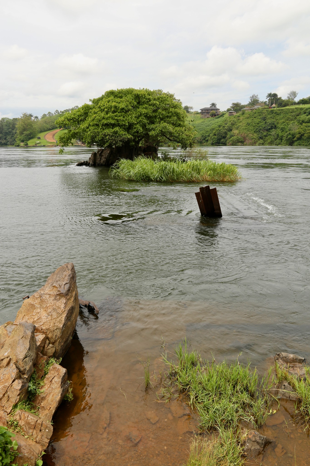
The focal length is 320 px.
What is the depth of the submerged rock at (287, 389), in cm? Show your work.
Edges: (277, 395), (298, 395)
Physical size ≈ 28.0 cm
Size in the image = 298 - 277 = 21 px
Distance = focal length · physical size / size in the image = 320 · 28.0 / 21 = 426.7 cm
